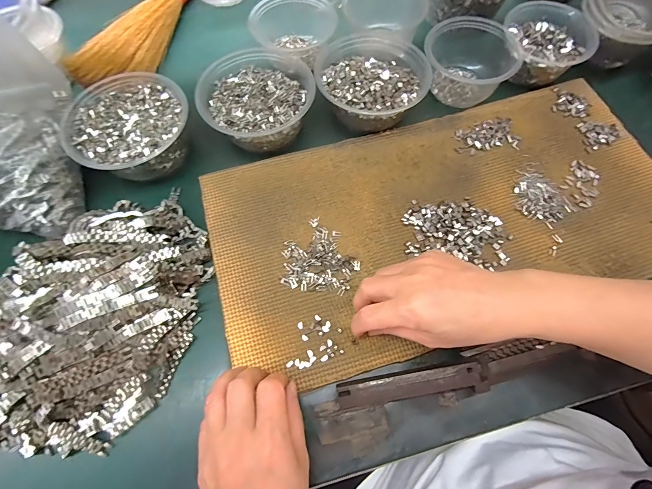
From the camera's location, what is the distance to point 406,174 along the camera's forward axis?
38.9 centimetres

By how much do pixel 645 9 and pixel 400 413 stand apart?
23.51 inches

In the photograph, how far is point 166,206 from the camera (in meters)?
0.372

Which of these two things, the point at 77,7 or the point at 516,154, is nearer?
the point at 516,154

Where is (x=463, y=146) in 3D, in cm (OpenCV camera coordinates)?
(17.2, -12.3, 40.1)

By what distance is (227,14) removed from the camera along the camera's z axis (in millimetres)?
517

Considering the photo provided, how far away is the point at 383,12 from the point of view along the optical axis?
0.508m

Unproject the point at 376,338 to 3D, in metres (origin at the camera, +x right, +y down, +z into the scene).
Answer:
(0.049, 0.091, 0.311)

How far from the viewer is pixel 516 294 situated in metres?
0.237

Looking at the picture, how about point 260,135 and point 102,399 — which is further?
point 260,135

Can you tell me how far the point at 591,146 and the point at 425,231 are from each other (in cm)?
24.4

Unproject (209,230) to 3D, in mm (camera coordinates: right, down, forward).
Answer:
(-131, -15, 361)

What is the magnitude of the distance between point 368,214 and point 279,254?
0.363ft

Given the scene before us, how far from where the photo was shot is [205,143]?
0.438m

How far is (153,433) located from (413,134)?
1.412 feet

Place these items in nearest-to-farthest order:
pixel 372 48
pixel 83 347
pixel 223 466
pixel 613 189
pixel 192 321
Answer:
pixel 223 466
pixel 83 347
pixel 192 321
pixel 613 189
pixel 372 48

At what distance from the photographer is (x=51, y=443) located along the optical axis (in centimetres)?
27.9

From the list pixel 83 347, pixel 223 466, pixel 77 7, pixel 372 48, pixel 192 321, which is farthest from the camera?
pixel 77 7

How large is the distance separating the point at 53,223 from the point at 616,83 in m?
0.735

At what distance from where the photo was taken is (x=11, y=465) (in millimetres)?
275

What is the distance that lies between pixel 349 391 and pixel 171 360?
0.174m

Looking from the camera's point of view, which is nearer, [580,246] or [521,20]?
[580,246]

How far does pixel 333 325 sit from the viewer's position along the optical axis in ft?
1.039
